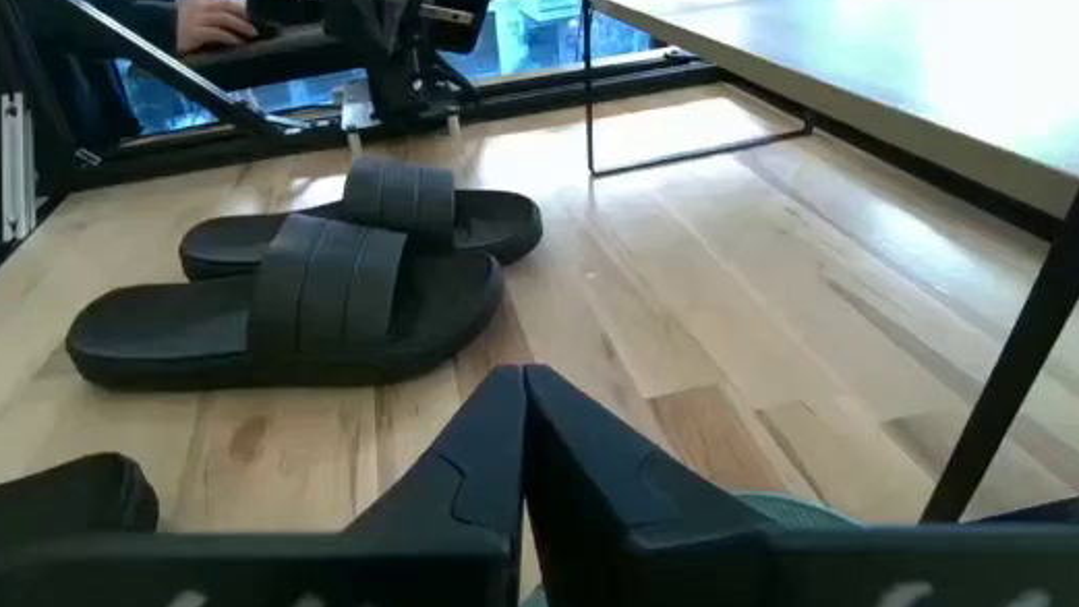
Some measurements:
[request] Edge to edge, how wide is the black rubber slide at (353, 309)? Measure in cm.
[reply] 8.8 centimetres
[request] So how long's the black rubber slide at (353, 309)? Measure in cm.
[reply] 25.1 centimetres
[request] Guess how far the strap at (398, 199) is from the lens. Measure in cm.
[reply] 43.2 centimetres
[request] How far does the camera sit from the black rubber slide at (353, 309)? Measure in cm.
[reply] 34.9 centimetres
